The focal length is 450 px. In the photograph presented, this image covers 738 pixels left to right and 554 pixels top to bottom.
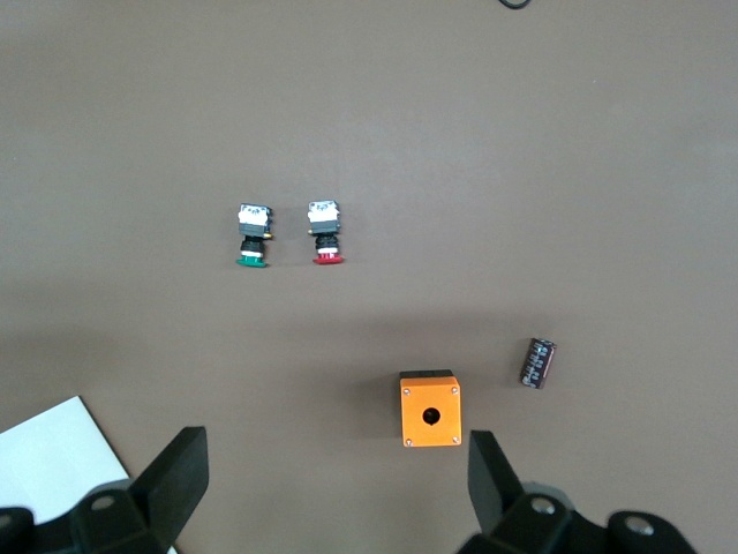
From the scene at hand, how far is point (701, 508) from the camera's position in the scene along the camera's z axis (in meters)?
0.619

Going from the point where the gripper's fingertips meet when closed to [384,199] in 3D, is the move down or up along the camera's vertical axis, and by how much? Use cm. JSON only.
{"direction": "up", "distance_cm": 16.4}

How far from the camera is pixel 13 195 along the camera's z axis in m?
0.599

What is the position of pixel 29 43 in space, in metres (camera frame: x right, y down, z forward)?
(-0.446, -0.307, 0.578)

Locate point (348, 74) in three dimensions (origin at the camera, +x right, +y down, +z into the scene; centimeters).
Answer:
(-3.0, -26.3, 57.2)

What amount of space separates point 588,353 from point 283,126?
50.8cm

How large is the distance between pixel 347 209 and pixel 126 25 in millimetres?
371

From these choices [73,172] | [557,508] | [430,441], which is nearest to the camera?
[557,508]

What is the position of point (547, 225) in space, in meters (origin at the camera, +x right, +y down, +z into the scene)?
(0.230, -0.070, 0.585)

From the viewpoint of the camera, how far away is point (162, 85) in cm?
57.9

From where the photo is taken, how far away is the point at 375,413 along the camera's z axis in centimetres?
61.8

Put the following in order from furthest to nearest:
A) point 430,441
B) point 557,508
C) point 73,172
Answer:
point 73,172 > point 430,441 > point 557,508

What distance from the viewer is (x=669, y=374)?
60.1 cm

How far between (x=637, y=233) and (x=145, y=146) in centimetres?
65.9

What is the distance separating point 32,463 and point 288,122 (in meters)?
0.510

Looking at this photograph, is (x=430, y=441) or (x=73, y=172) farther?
(x=73, y=172)

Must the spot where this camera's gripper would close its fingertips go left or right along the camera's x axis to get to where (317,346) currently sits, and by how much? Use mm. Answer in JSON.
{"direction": "left", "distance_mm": 63}

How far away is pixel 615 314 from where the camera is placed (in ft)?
1.951

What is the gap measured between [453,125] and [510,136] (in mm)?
74

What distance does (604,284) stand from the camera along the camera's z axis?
0.591 m

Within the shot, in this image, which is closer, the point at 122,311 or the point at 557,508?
the point at 557,508

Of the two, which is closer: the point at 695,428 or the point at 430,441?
the point at 430,441

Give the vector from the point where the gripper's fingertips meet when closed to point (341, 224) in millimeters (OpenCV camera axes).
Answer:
(-29, -132, 429)

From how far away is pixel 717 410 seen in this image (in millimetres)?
604

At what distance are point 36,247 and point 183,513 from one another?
0.635 meters

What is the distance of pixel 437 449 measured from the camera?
62.1 centimetres

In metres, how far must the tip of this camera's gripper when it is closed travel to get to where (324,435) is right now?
0.490
